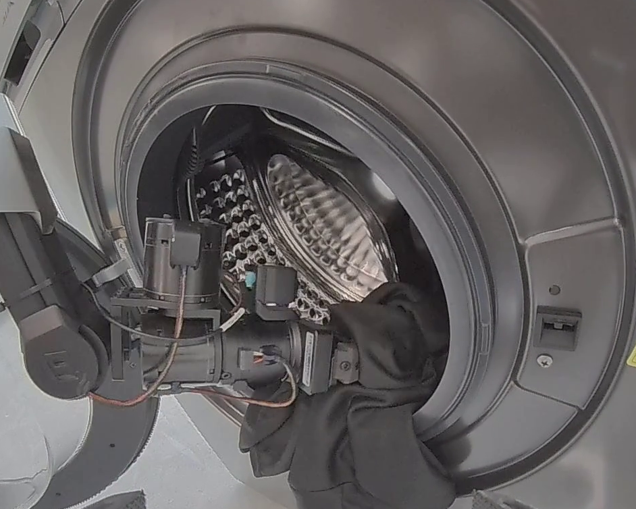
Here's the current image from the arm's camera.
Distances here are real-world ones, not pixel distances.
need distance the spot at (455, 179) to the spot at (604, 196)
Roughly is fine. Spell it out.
sixty-two millimetres

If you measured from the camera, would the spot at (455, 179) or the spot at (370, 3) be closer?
the spot at (370, 3)

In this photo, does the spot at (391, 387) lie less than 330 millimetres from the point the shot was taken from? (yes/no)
yes

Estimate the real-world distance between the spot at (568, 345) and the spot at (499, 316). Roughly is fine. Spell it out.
thirty-eight millimetres

